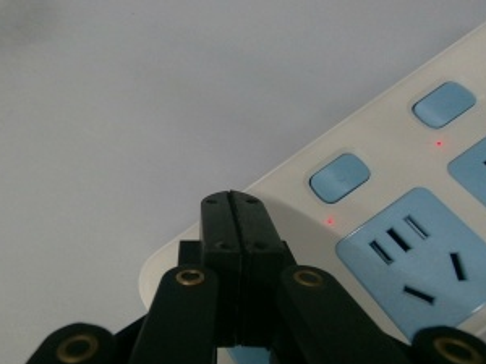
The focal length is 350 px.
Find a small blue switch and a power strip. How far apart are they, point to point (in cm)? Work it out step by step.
Small blue switch: pixel (337, 180), depth ≈ 11.1 cm
Power strip: pixel (399, 201), depth ≈ 10.5 cm
Difference across the image ≈ 1.8 cm
Depth difference = 11.1 - 10.5 = 0.6 cm
Straight-line distance = √(difference across the image² + depth difference²) = √(1.8² + 0.6²) = 1.9 cm
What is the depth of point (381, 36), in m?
0.157
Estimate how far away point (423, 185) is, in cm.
10.6
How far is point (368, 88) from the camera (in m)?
0.149
